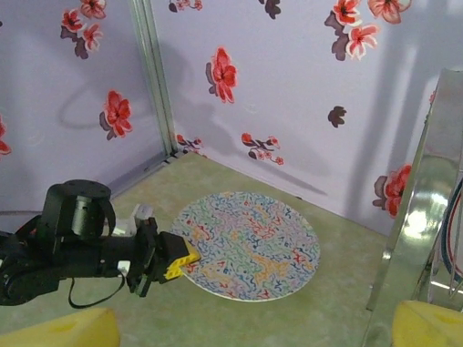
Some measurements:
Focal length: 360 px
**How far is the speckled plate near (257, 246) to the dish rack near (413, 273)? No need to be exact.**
40 centimetres.

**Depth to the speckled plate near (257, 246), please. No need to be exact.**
60 centimetres.

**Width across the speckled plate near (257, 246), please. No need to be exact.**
21 centimetres.

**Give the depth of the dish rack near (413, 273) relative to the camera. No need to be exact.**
21 centimetres.

